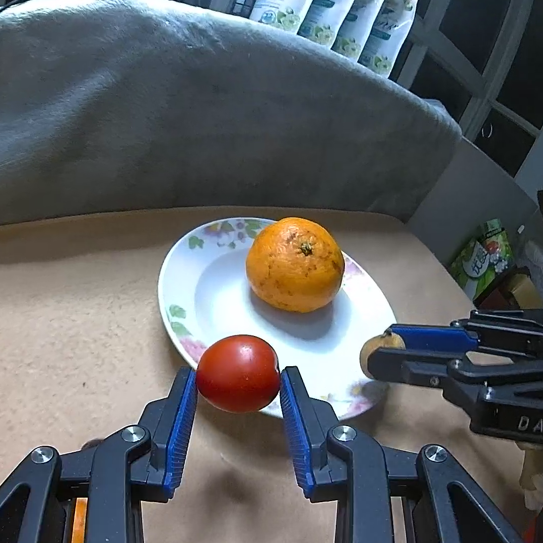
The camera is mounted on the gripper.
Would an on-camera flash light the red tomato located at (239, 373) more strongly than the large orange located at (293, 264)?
Yes
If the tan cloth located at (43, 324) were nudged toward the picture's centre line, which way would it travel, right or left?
Right
